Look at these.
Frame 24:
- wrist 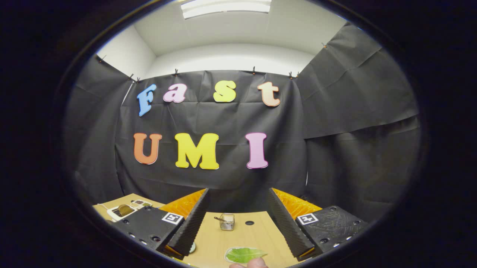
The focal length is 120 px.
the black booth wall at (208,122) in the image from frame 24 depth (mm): 921
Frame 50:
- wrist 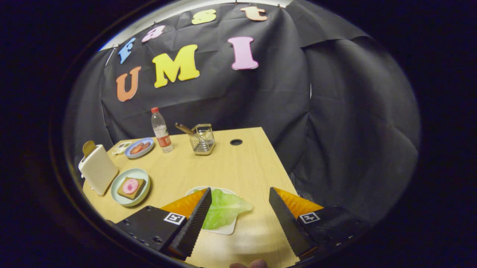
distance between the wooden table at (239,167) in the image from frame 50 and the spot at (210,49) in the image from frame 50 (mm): 807
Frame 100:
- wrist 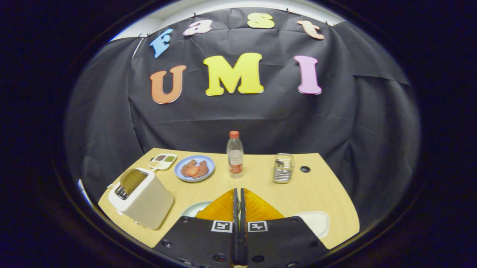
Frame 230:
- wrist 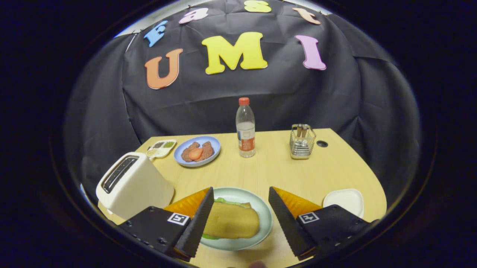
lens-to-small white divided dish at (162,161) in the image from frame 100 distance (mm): 590
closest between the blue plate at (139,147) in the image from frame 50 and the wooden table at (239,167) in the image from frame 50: wooden table
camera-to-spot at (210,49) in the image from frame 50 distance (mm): 549
